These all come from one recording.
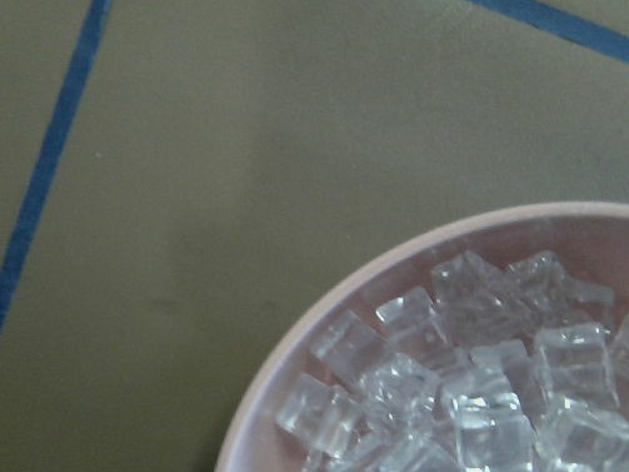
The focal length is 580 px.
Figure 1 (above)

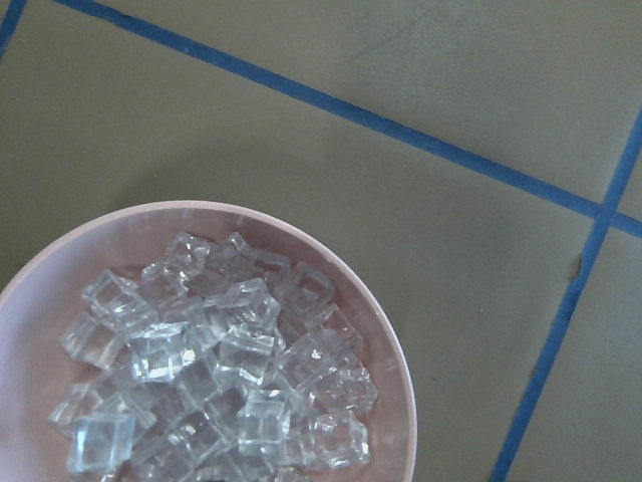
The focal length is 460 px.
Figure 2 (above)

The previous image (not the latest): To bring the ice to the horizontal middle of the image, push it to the left.
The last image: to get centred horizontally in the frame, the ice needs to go right.
